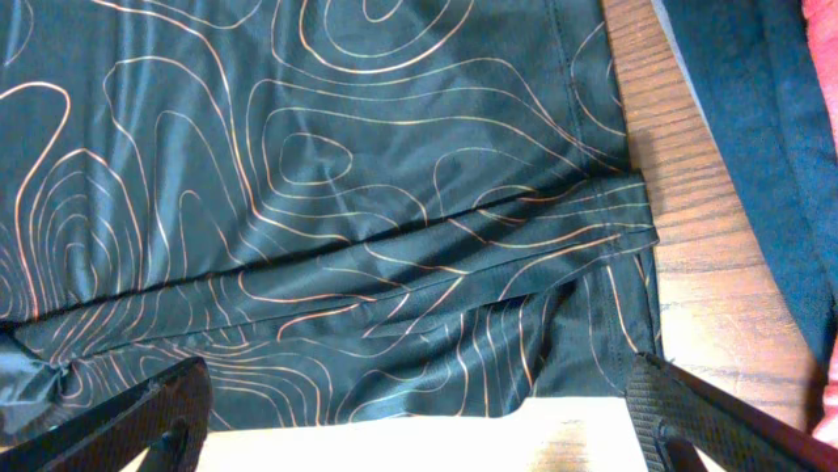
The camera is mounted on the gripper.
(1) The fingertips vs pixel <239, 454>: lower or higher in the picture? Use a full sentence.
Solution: The fingertips are higher in the picture.
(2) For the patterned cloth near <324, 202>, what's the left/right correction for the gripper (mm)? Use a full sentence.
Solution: The left/right displacement of the patterned cloth near <324, 202> relative to the tool tip is 51 millimeters to the left.
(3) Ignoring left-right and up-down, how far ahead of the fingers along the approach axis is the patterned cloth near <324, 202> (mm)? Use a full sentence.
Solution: Projected onto the approach axis, the distance from the fingertips to the patterned cloth near <324, 202> comes to 147 millimeters.
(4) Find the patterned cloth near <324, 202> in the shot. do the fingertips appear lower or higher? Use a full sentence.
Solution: In the shot, the fingertips appear lower than the patterned cloth near <324, 202>.
